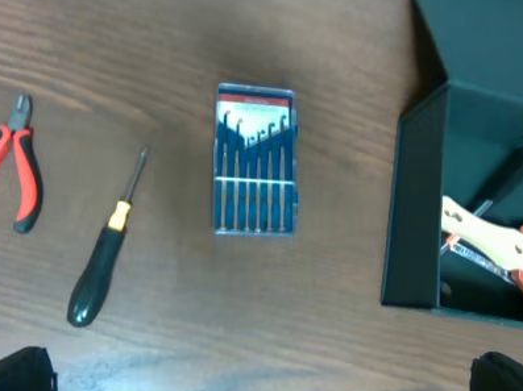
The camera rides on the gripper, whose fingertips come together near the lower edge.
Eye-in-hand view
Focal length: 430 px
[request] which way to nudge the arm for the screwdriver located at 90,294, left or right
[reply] left
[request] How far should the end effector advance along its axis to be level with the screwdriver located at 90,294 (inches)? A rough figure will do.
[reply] 8 in
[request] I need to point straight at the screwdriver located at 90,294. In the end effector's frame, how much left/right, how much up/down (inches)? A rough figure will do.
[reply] 5 in to the left and 5 in down
